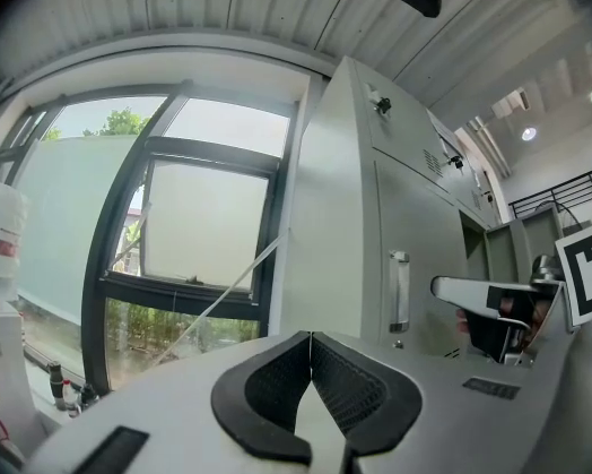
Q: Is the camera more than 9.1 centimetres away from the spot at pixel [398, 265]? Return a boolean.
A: True
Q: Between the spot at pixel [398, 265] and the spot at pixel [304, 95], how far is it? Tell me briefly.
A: ~139.3 centimetres
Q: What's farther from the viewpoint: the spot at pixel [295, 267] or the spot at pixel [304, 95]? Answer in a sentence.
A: The spot at pixel [304, 95], it's more distant.
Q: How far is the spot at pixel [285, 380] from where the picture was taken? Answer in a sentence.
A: The depth is 7.3 centimetres.
